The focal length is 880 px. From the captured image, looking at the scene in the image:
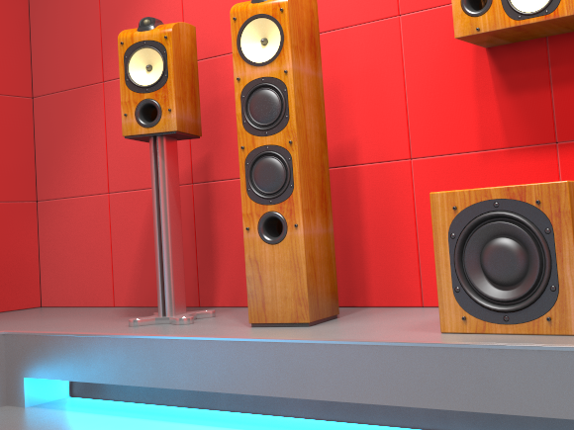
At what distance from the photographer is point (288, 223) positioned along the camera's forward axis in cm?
263

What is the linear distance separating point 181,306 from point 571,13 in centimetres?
158

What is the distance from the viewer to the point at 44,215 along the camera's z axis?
4136 millimetres

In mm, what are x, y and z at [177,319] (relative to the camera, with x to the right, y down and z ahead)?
(-360, 343, 2907)

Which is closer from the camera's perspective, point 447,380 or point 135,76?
point 447,380

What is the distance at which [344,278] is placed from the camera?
10.4 feet

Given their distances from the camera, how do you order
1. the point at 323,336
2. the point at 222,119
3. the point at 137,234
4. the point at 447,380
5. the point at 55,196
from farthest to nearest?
the point at 55,196 > the point at 137,234 > the point at 222,119 > the point at 323,336 > the point at 447,380

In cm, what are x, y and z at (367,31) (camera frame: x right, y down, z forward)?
(29, -65, 307)

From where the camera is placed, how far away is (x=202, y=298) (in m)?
3.56

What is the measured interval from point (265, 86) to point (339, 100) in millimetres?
550

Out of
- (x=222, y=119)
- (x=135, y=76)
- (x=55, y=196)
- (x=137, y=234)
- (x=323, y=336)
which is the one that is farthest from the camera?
(x=55, y=196)

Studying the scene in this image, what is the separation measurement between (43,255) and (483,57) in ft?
7.64

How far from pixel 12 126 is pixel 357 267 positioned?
1.90 m

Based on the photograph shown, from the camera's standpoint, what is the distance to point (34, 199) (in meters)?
4.15

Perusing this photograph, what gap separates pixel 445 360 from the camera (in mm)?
2070

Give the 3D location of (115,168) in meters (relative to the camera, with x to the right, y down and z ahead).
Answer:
(-0.76, -0.20, 3.84)

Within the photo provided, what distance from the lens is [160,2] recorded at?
366cm

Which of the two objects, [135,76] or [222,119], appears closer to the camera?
[135,76]

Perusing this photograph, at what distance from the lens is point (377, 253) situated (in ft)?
10.1

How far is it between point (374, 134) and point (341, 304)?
619 millimetres

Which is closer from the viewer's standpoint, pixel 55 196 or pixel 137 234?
pixel 137 234

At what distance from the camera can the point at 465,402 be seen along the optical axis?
204 centimetres

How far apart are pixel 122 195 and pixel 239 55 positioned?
4.34 ft
